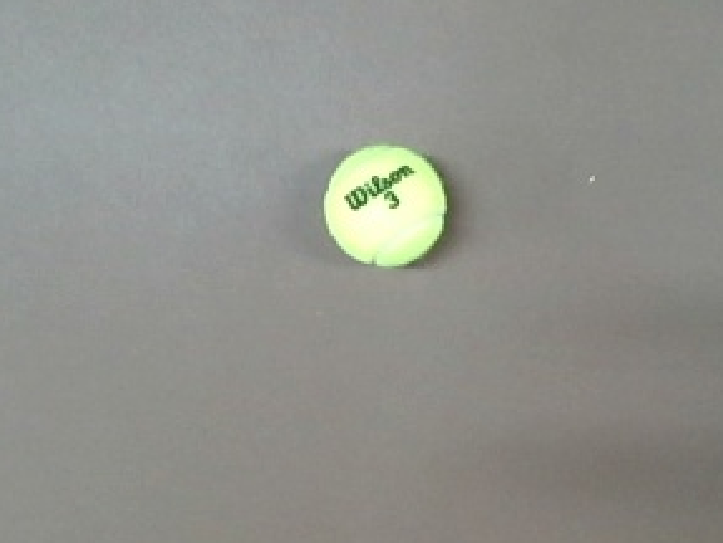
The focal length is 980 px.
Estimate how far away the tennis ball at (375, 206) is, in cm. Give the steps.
Physical size ≈ 6.7 cm
Endpoints: (325, 206), (445, 206)
Apparent size = 445 - 325 = 120 px
Distance = focal length · physical size / apparent size = 980 · 6.7 / 120 = 54.7 cm
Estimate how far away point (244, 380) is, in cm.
61.2
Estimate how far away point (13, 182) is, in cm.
59.9
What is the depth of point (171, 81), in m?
0.585
